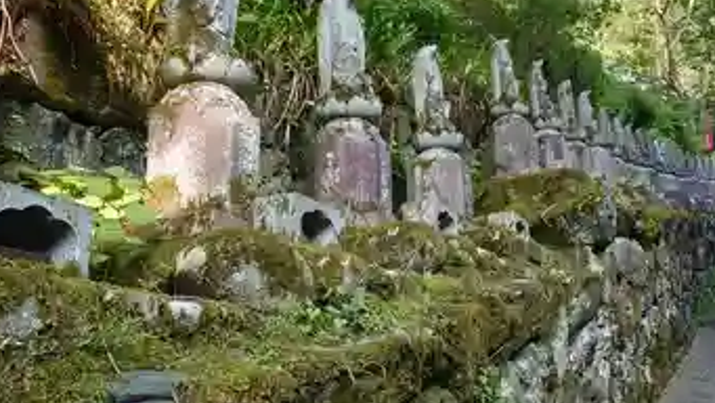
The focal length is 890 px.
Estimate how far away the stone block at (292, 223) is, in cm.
334.6
